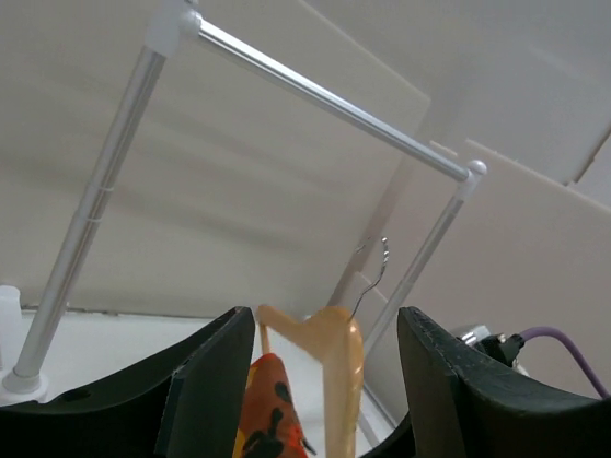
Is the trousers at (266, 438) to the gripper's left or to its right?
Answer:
left
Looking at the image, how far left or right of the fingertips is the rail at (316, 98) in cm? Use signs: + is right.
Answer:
-1.8
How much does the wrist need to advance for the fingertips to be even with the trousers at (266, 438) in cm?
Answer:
3.1
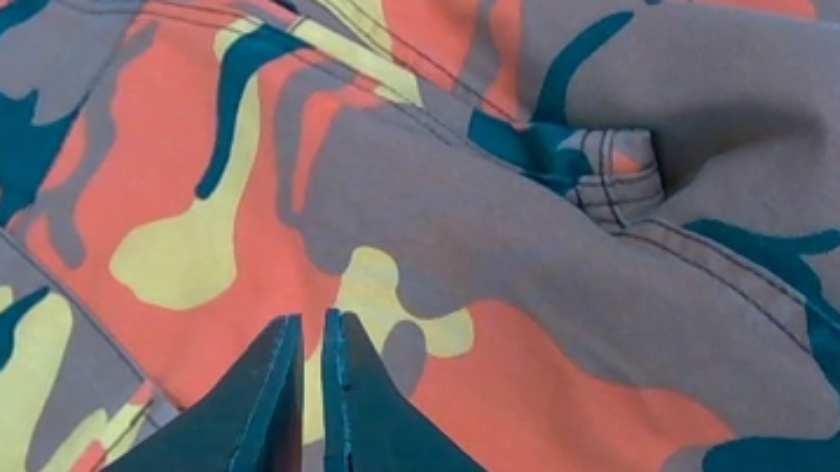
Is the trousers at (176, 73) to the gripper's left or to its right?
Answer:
left
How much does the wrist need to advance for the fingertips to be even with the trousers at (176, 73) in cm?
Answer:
17.9
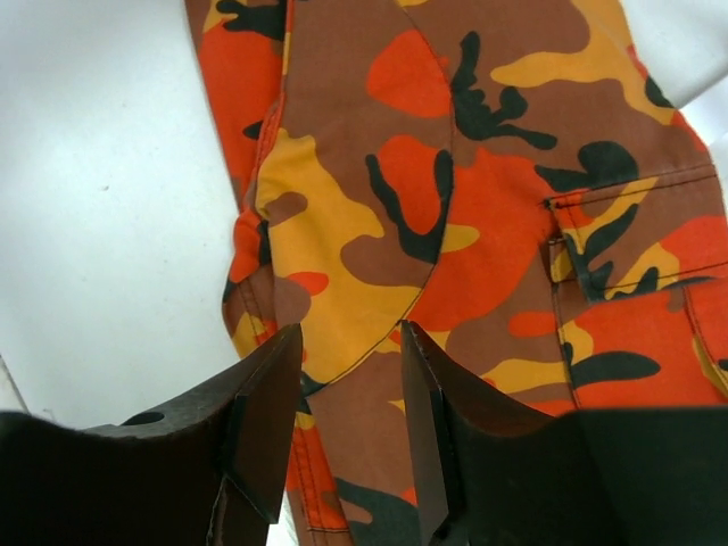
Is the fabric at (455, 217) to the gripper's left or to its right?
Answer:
right
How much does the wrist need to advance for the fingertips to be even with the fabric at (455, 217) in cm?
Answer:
10.5
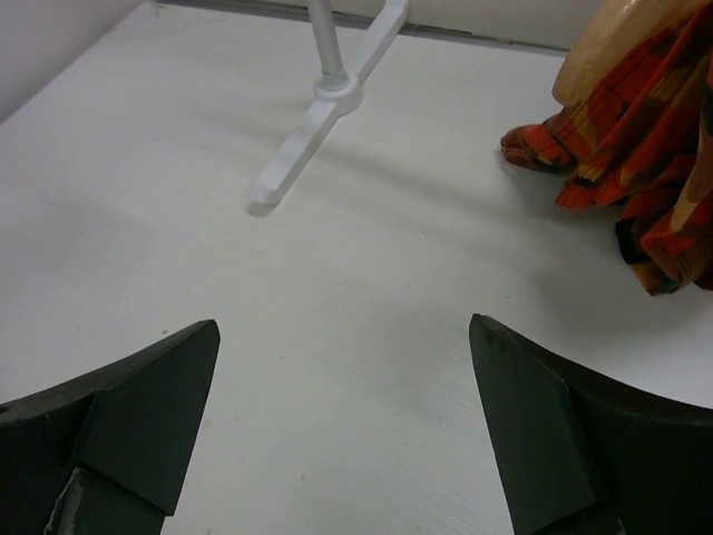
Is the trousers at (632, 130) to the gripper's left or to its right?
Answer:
right
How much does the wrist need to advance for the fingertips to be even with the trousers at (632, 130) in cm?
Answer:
13.8
